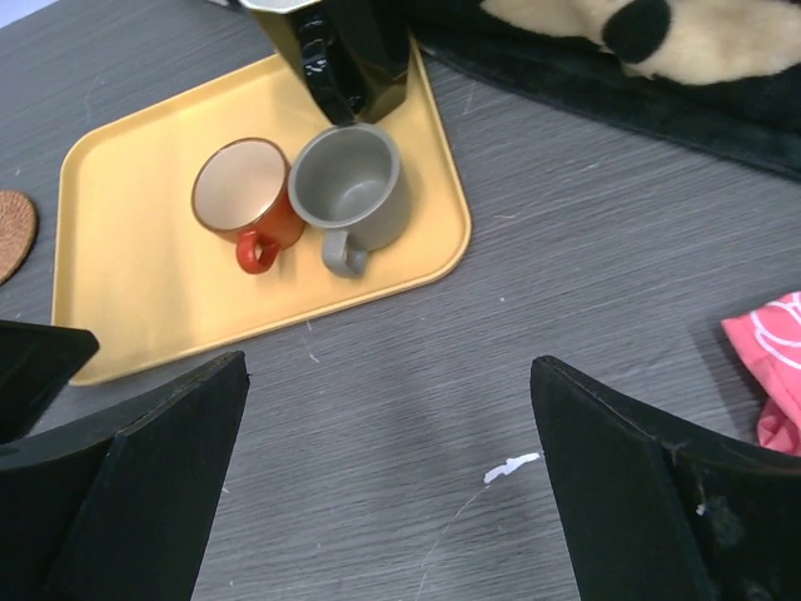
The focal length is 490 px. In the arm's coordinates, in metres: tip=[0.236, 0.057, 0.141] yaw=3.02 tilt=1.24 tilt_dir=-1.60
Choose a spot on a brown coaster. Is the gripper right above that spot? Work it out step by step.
Brown coaster: at (18, 213)
Spot straight below the gripper: (458, 419)
Error right in the image ≈ -0.362 m
Error up in the image ≈ 0.182 m
Image right, in the arm's axes = (cos(yaw), sin(yaw)) = (cos(3.02), sin(3.02)) = (-0.993, 0.121)
Image up, in the arm's axes = (-sin(yaw), cos(yaw)) = (-0.121, -0.993)
Move = error right · image right + error up · image up = -0.362 · (-0.993, 0.121) + 0.182 · (-0.121, -0.993) = (0.337, -0.225) m
Target = tip + move = (0.236, 0.057) + (0.337, -0.225) = (0.573, -0.168) m
Length of the move = √(0.337² + (-0.225)²) = 0.405 m
Lined up (within 0.02 m)? 0.405 ≥ 0.02, so no
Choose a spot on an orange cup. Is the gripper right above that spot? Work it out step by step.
Orange cup: at (240, 194)
Spot straight below the gripper: (458, 419)
Error right in the image ≈ -0.120 m
Error up in the image ≈ 0.134 m
Image right, in the arm's axes = (cos(yaw), sin(yaw)) = (cos(3.02), sin(3.02)) = (-0.993, 0.121)
Image up, in the arm's axes = (-sin(yaw), cos(yaw)) = (-0.121, -0.993)
Move = error right · image right + error up · image up = -0.120 · (-0.993, 0.121) + 0.134 · (-0.121, -0.993) = (0.103, -0.148) m
Target = tip + move = (0.236, 0.057) + (0.103, -0.148) = (0.339, -0.091) m
Length of the move = √(0.103² + (-0.148)²) = 0.180 m
Lined up (within 0.02 m)? 0.180 ≥ 0.02, so no
